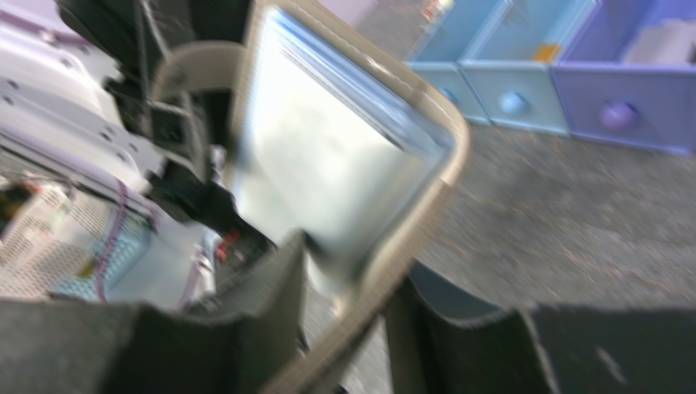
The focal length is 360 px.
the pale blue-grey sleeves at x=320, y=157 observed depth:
11.9 centimetres
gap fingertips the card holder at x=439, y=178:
6.3 centimetres
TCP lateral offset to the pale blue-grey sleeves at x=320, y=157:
0.7 centimetres left
